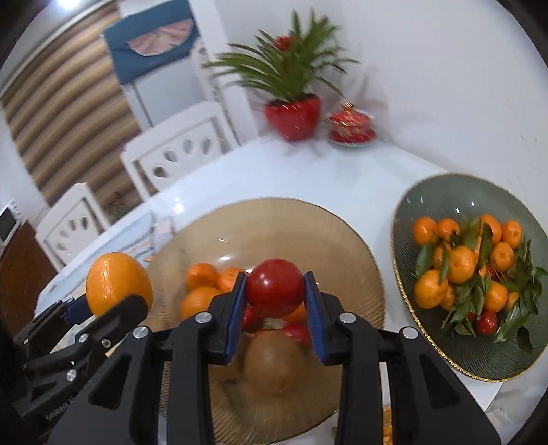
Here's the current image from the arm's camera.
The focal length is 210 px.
what depth is the amber bowl at (342,246) at
Measure in millimetres. approx. 211 millimeters
nearer the camera? the round red fruit at (275,287) or the surface at (140,229) the round red fruit at (275,287)
What's nearer the camera in this picture, the surface at (343,143) or the orange at (118,282)? the orange at (118,282)
Is it the surface at (423,156) or the surface at (390,257) that's closer to the camera? the surface at (390,257)
